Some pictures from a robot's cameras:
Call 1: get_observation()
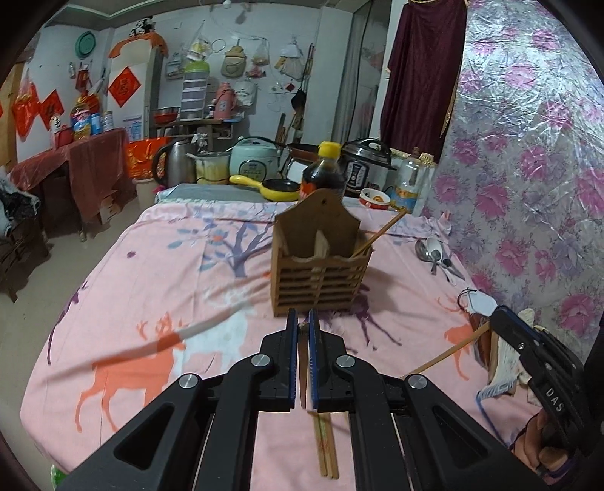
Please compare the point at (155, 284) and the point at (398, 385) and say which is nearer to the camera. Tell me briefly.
The point at (398, 385) sits closer.
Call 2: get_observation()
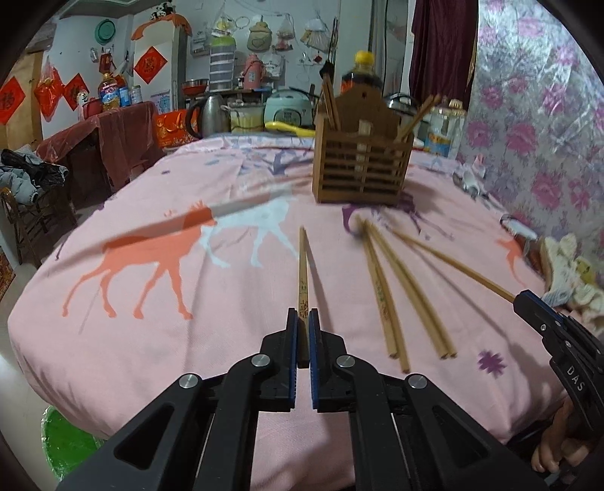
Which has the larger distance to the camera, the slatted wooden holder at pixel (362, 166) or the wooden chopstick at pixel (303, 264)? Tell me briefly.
The slatted wooden holder is more distant.
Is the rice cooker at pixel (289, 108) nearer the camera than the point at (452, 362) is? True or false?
false
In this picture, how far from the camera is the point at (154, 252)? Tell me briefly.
Looks like 9.3 in.
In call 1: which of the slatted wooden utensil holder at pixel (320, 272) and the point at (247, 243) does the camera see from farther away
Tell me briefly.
That would be the point at (247, 243).
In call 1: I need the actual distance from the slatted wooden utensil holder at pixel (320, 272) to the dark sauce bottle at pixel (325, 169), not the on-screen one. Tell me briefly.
My estimate is 6.4 in.
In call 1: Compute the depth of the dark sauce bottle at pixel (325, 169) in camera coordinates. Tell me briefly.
It's roughly 13.8 in from the lens.
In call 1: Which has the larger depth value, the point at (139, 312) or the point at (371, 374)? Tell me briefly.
The point at (139, 312) is the more distant one.
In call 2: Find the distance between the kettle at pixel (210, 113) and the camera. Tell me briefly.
32.9 in or so.
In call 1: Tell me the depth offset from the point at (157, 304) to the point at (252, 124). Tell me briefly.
Roughly 70.8 in farther from the camera.
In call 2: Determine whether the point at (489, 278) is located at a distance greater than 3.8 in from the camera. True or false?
true
